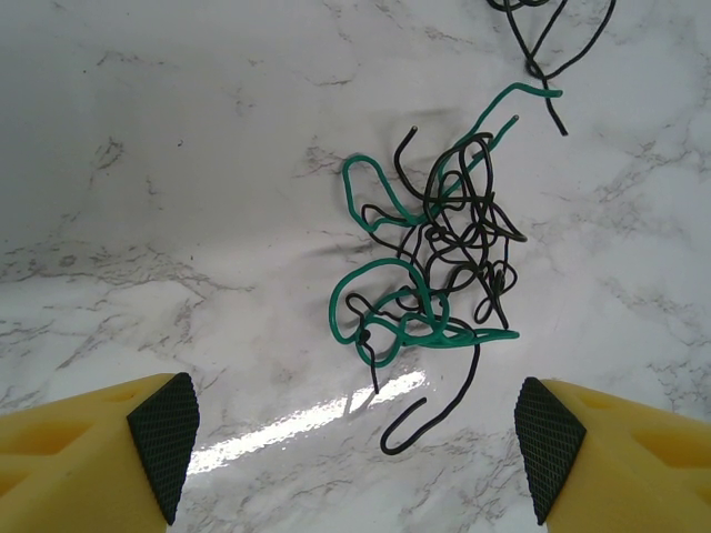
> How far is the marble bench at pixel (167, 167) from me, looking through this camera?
178 mm
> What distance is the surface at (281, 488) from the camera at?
201 mm
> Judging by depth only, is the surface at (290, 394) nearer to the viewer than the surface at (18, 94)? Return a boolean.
False
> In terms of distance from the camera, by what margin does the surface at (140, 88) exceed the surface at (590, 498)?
104 mm
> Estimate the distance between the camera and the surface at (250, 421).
195 mm
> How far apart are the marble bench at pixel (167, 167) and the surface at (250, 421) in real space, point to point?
116 mm
